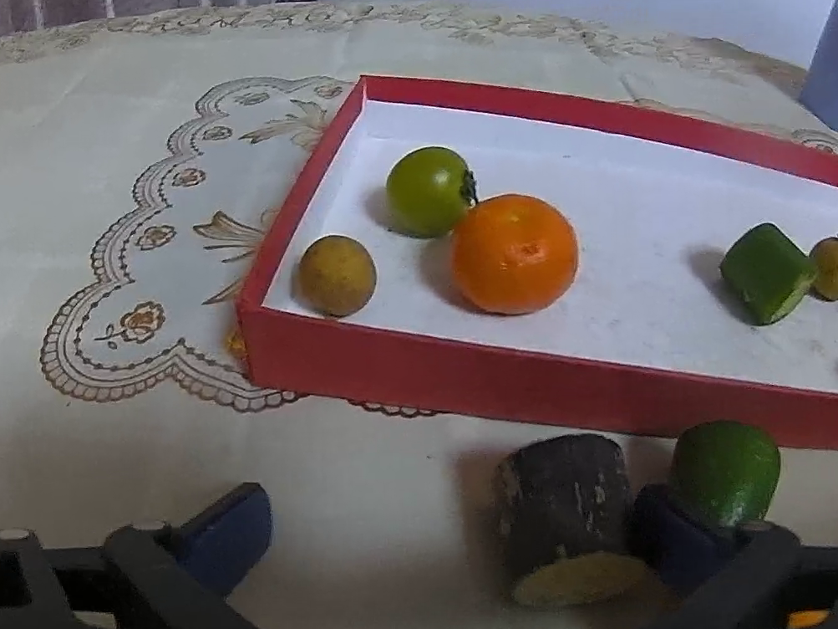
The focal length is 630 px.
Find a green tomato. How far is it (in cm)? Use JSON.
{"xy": [430, 186], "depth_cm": 23.3}
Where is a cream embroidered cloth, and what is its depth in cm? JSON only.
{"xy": [32, 234], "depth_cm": 23.8}
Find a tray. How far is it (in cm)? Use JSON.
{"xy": [648, 348], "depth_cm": 21.8}
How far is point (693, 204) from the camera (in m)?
0.296
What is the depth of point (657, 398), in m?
0.171
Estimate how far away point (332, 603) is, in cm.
14.2
